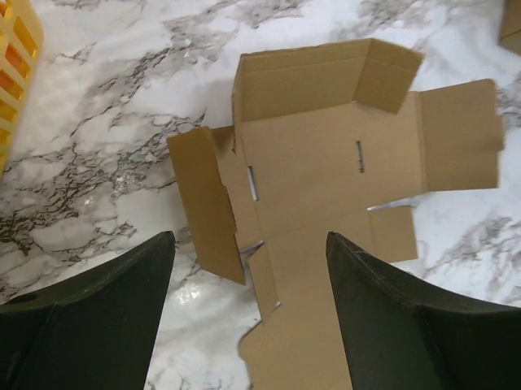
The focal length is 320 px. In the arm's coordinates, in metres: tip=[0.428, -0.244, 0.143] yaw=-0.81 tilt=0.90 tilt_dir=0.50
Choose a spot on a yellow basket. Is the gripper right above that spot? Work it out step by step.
Yellow basket: pixel (20, 26)
Going straight down, the gripper lands at: (230, 229)
Offset right in the picture ≈ -0.112 m
Offset up in the picture ≈ 0.113 m
Picture right, in the arm's axes = (cos(yaw), sin(yaw)) = (cos(-0.81), sin(-0.81)) = (0.689, -0.724)
Picture up, in the arm's axes = (-sin(yaw), cos(yaw)) = (0.724, 0.689)
Move = offset right * picture right + offset up * picture up = -0.112 * (0.689, -0.724) + 0.113 * (0.724, 0.689) = (0.005, 0.159) m
New position = tip + move = (0.428, -0.244) + (0.005, 0.159) = (0.433, -0.085) m
Distance to move = sqrt(0.005^2 + 0.159^2) = 0.159 m
Lined up (within 0.02 m)? 0.159 >= 0.02, so no
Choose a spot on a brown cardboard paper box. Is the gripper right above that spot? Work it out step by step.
Brown cardboard paper box: pixel (334, 138)
Going straight down, the gripper lands at: (230, 229)
Offset right in the picture ≈ 0.110 m
Offset up in the picture ≈ 0.071 m
Picture right, in the arm's axes = (cos(yaw), sin(yaw)) = (cos(-0.81), sin(-0.81)) = (0.689, -0.724)
Picture up, in the arm's axes = (-sin(yaw), cos(yaw)) = (0.724, 0.689)
Move = offset right * picture right + offset up * picture up = 0.110 * (0.689, -0.724) + 0.071 * (0.724, 0.689) = (0.127, -0.031) m
New position = tip + move = (0.428, -0.244) + (0.127, -0.031) = (0.555, -0.275) m
Distance to move = sqrt(0.127^2 + (-0.031)^2) = 0.131 m
Lined up (within 0.02 m)? 0.131 >= 0.02, so no
